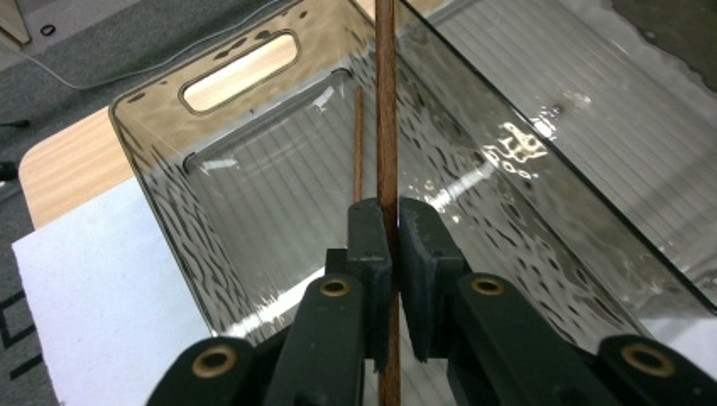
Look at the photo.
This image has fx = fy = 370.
> Can you tell how far the thin chopstick at pixel <359, 144> is from the camera (centimetres)?
26.7 centimetres.
> Looking at this photo, is the point at <180, 332> or the point at <139, 71> farther from where the picture was taken?
The point at <139, 71> is further.
> For this image, is the point at <191, 144> less than 10 centimetres away from the camera? Yes or no?
No
> Of the point at <115, 359> and the point at <516, 148>, which lies nearer to the camera?
The point at <516, 148> is closer.
> Let me know the depth of the point at <560, 227>. Report lengths in centimetres.
20.9 centimetres or so.
> Estimate the camera's range to the point at <90, 144>. Report lengths in centimetres.
That's 31.5 centimetres.
> In the actual world, the thin chopstick at pixel <359, 144> is how far from the point at <115, 359> (centimetres)?
~21.5 centimetres
